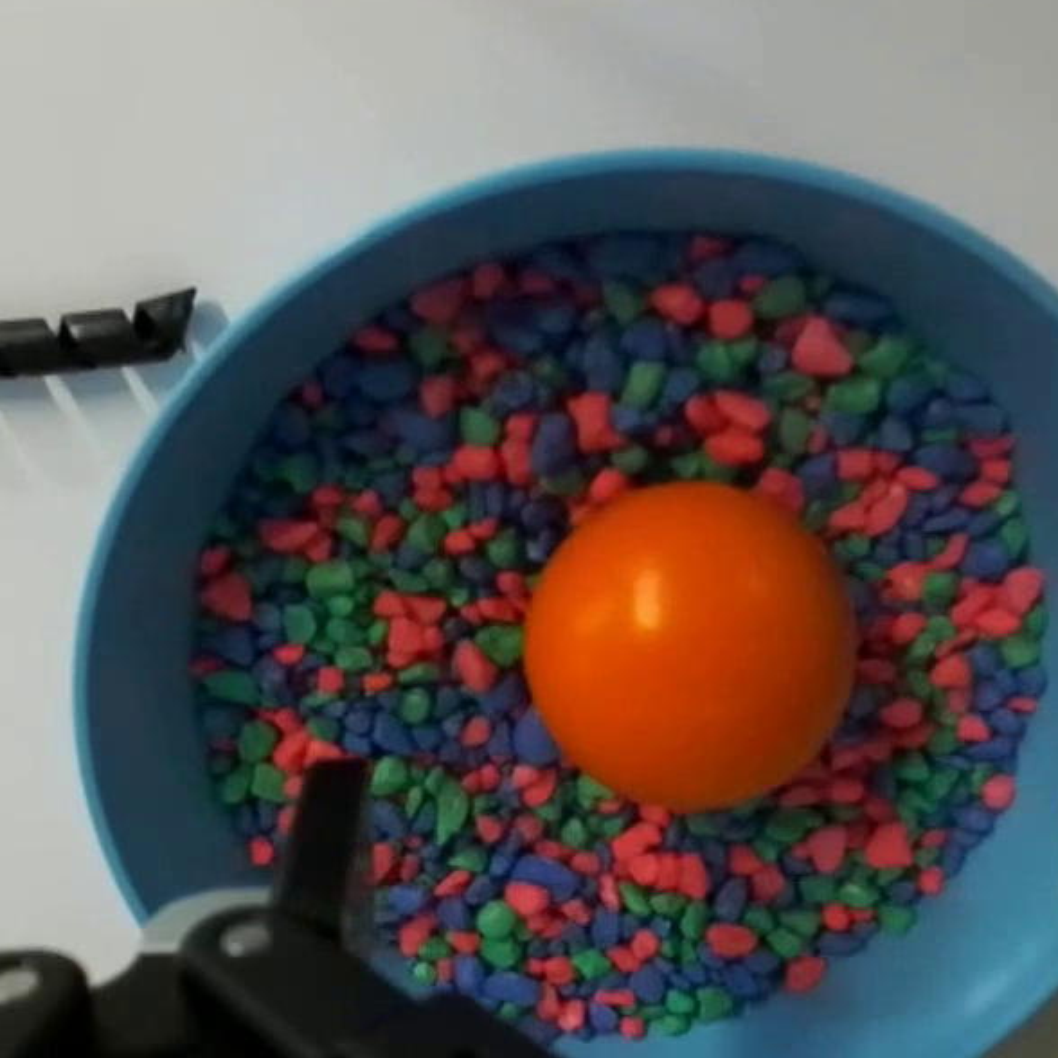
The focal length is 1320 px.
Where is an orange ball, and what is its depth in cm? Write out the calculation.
Location: (686, 623)
Endpoints: (524, 645), (855, 645)
Span in pixels = 855 - 524 = 331 px
Real span ≈ 5.0 cm
Depth = focal length · real span / span in pixels = 1320 · 5.0 / 331 = 19.9 cm
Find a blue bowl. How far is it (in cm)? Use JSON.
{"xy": [927, 997], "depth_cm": 23.7}
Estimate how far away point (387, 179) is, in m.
0.235
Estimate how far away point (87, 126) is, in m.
0.233
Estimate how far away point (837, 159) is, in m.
0.233
